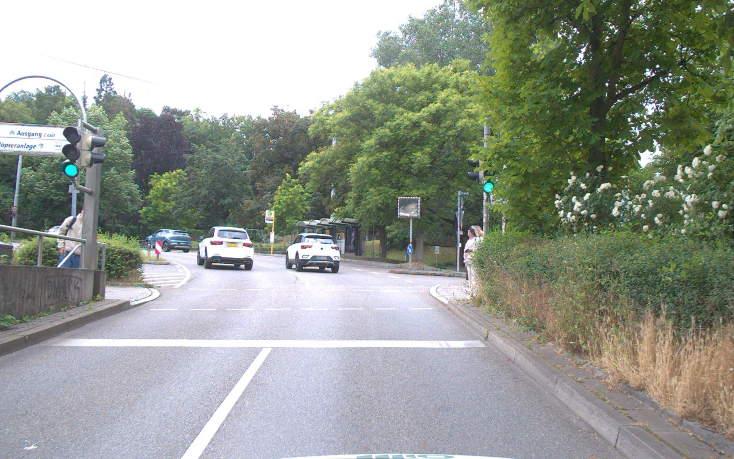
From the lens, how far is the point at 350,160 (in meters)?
38.1

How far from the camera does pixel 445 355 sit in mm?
7676

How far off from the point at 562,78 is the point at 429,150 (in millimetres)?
22038

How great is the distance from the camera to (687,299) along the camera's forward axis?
5.03 metres

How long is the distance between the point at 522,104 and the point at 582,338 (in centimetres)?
527

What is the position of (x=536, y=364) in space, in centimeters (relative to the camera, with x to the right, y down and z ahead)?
(173, 140, 654)

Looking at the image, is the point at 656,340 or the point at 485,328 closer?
the point at 656,340

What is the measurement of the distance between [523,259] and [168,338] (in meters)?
5.28

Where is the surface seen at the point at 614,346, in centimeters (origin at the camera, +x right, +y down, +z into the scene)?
(225, 108, 577)

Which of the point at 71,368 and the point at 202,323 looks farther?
the point at 202,323

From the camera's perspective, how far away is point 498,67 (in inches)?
396

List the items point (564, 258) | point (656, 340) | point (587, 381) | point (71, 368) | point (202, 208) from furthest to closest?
point (202, 208) → point (564, 258) → point (71, 368) → point (587, 381) → point (656, 340)

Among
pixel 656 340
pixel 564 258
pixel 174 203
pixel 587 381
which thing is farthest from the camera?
pixel 174 203

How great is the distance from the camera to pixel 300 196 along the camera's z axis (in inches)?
2263

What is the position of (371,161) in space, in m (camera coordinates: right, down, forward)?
(-0.08, -3.26, 32.97)

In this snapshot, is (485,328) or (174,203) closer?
(485,328)

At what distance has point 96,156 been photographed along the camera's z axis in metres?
10.8

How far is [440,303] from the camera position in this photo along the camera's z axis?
13131mm

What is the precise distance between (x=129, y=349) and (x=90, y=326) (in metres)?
2.03

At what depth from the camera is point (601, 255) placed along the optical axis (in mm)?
6706

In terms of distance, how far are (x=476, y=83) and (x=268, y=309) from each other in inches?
216

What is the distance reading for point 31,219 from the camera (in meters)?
64.3

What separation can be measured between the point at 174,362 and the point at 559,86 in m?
7.42
